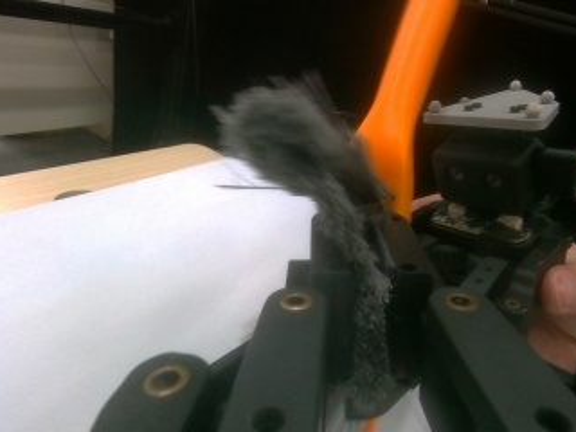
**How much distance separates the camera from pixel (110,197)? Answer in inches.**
16.5

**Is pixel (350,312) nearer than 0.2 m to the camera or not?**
Yep

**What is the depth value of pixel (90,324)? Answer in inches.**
10.8

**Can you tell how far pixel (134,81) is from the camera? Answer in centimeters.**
137.8

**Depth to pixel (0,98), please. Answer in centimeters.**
130.7

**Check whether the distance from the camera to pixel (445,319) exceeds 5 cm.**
Yep

